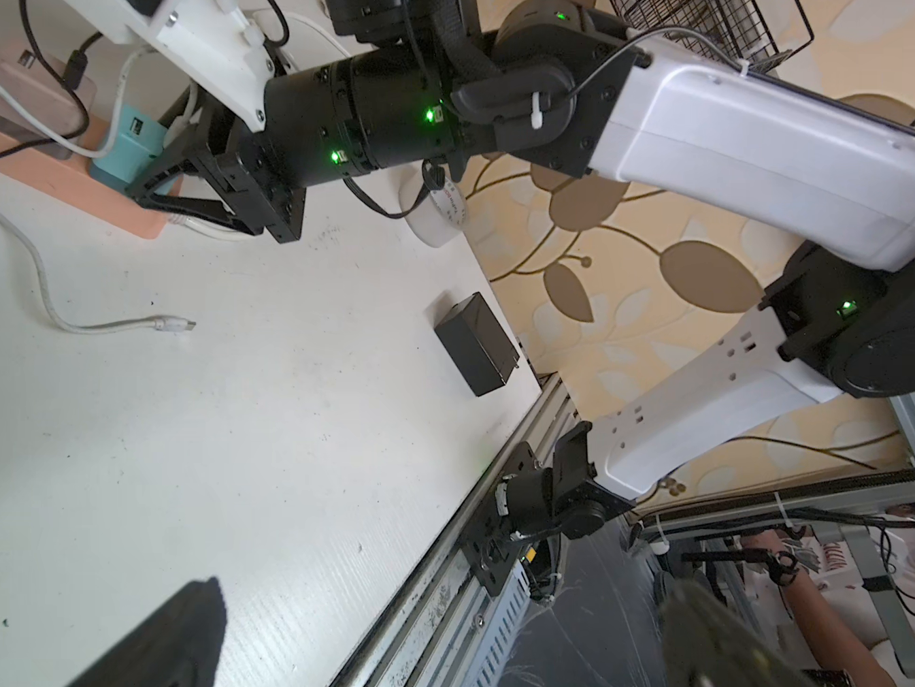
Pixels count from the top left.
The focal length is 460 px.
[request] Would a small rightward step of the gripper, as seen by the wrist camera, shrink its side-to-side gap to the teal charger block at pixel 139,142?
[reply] no
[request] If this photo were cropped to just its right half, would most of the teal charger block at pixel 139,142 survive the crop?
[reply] no
